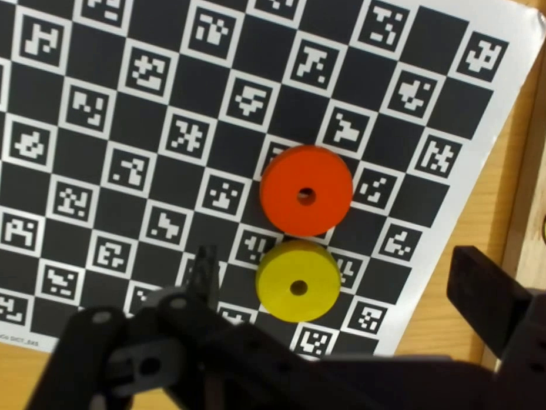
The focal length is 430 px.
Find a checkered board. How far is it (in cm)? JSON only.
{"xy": [91, 107], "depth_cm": 16.9}
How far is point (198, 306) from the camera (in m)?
0.113
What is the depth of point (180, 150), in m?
0.175
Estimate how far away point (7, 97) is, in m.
0.167
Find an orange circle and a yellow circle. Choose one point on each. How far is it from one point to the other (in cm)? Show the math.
Orange circle: at (306, 181), depth ≈ 16.9 cm
Yellow circle: at (298, 278), depth ≈ 18.3 cm
Gap in the image plane ≈ 4.1 cm
Depth gap = 18.3 - 16.9 = 1.4 cm
Distance = √(gap in the image plane² + depth gap²) = √(4.1² + 1.4²) = 4.3 cm
